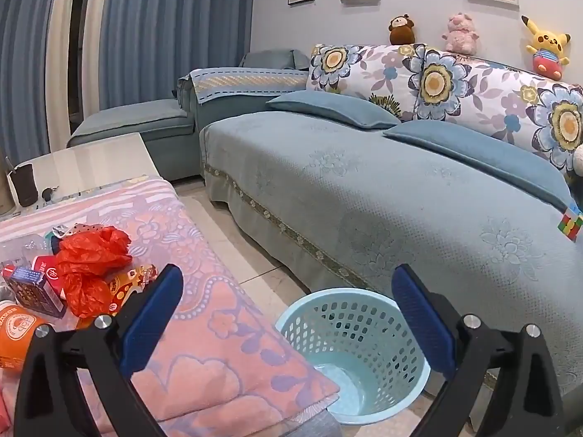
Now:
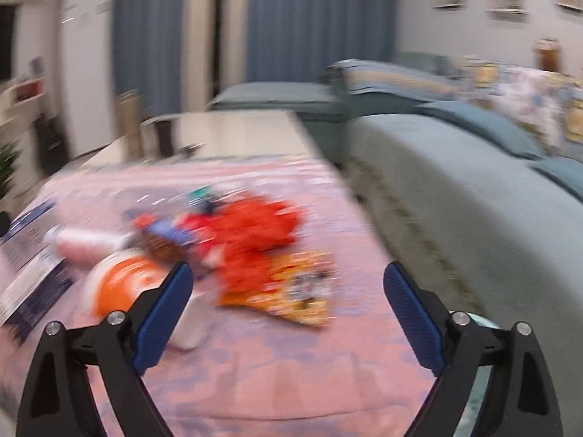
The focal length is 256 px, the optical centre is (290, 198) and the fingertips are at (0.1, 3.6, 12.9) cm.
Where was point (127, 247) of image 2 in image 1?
[2, 298]
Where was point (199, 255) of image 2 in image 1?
[57, 290]
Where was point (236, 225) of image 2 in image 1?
[70, 257]
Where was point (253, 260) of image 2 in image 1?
[88, 287]
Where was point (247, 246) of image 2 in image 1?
[80, 275]
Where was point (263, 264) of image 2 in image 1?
[102, 288]
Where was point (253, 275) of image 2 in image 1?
[91, 300]
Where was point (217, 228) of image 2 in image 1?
[58, 263]
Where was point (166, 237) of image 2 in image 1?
[27, 281]
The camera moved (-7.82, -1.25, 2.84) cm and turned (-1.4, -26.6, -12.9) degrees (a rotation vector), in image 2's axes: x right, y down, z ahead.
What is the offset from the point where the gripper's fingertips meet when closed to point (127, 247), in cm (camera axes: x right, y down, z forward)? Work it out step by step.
Same point in image 1: (2, 298)
Lens distortion: too large to triangulate
Estimated depth: about 24.6 cm
Right of the camera: about -18.8 cm
Down from the camera: about 5.7 cm
Offset = (right, down, depth) - fingertips = (-18.8, 5.7, 24.6) - (0.1, 3.6, 12.9) = (-18.9, 2.1, 11.7) cm
Is that point where the fingertips would close? no
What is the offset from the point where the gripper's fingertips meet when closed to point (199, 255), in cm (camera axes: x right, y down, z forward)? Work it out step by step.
Same point in image 1: (57, 290)
Lens distortion: too large to triangulate
Estimated depth: about 25.0 cm
Right of the camera: about -9.5 cm
Down from the camera: about 6.0 cm
Offset = (right, down, depth) - fingertips = (-9.5, 6.0, 25.0) - (0.1, 3.6, 12.9) = (-9.6, 2.4, 12.1) cm
Is that point where the fingertips would close? no
